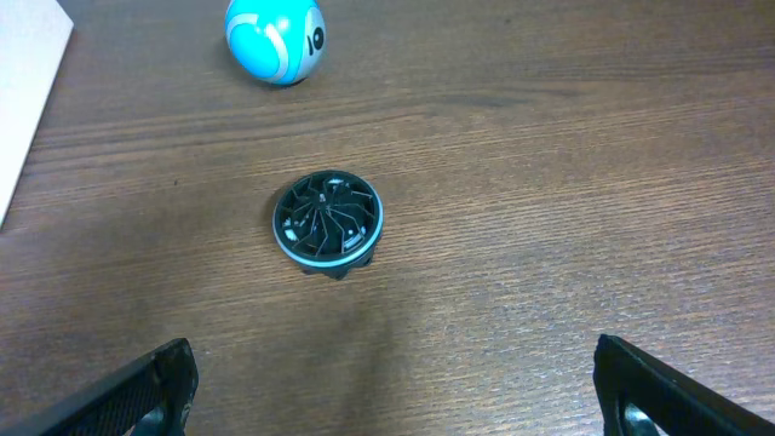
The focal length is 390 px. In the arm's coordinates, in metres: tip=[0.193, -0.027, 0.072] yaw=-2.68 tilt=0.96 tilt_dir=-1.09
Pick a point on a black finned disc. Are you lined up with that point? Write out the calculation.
Black finned disc: pixel (327, 224)
Spot straight below the gripper: (388, 398)
Offset right in the image ≈ -0.028 m
Offset up in the image ≈ 0.072 m
Image right, in the arm's axes = (cos(yaw), sin(yaw)) = (cos(-2.68), sin(-2.68)) = (-0.895, -0.445)
Image up, in the arm's axes = (-sin(yaw), cos(yaw)) = (0.445, -0.895)
Move = offset right × image right + offset up × image up = -0.028 × (-0.895, -0.445) + 0.072 × (0.445, -0.895) = (0.057, -0.052) m
Target = tip + move = (0.193, -0.027) + (0.057, -0.052) = (0.250, -0.079) m
Distance to move = √(0.057² + (-0.052)²) = 0.077 m
Lined up (within 0.02 m)? 0.077 ≥ 0.02, so no
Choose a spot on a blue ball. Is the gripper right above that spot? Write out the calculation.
Blue ball: pixel (275, 28)
Spot straight below the gripper: (388, 398)
Offset right in the image ≈ -0.063 m
Offset up in the image ≈ 0.183 m
Image right, in the arm's axes = (cos(yaw), sin(yaw)) = (cos(-2.68), sin(-2.68)) = (-0.895, -0.445)
Image up, in the arm's axes = (-sin(yaw), cos(yaw)) = (0.445, -0.895)
Move = offset right × image right + offset up × image up = -0.063 × (-0.895, -0.445) + 0.183 × (0.445, -0.895) = (0.138, -0.136) m
Target = tip + move = (0.193, -0.027) + (0.138, -0.136) = (0.331, -0.163) m
Distance to move = √(0.138² + (-0.136)²) = 0.194 m
Lined up (within 0.02 m)? 0.194 ≥ 0.02, so no
